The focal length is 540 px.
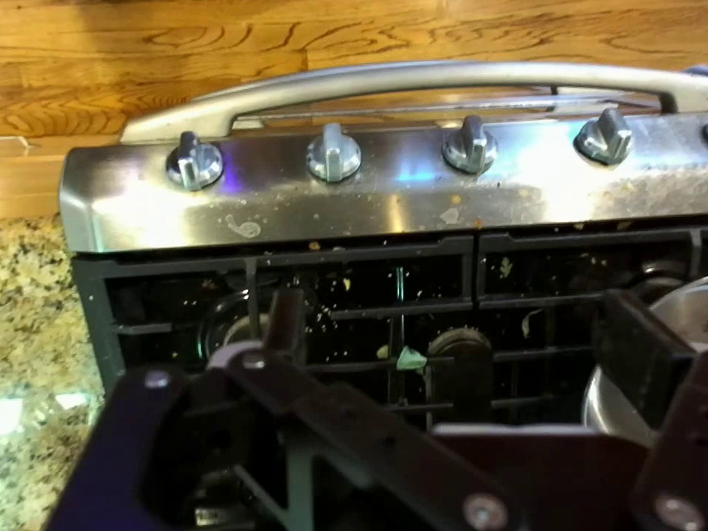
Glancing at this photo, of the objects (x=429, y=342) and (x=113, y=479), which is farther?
(x=429, y=342)

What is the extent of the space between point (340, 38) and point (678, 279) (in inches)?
32.17

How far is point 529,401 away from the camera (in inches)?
22.98

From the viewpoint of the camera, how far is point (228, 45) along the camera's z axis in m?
1.101

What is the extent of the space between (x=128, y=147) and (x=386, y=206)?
0.239 metres

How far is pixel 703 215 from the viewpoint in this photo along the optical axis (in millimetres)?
543

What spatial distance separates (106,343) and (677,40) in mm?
1317

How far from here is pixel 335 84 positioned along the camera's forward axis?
0.519 meters

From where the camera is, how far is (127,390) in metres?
0.103

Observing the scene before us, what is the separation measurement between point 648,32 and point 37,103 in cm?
131.5

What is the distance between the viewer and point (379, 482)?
0.079m

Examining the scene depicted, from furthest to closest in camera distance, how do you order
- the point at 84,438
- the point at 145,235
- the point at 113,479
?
the point at 84,438, the point at 145,235, the point at 113,479

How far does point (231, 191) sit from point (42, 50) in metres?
0.877

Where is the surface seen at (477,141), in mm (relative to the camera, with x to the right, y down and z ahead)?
(113, -113, 496)

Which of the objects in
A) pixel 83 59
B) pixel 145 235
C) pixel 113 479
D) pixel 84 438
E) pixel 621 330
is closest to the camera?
pixel 113 479

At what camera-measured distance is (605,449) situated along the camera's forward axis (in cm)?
9.3

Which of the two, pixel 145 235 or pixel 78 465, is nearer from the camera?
pixel 78 465

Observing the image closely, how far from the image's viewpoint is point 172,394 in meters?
0.102

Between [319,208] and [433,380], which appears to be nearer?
[319,208]

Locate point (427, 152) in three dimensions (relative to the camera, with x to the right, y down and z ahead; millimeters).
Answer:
(69, -107, 510)

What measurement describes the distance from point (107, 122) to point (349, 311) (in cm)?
86.0

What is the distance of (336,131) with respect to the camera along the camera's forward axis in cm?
48.4

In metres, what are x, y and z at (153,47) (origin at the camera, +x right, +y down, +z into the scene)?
(-0.406, -0.441, 1.095)
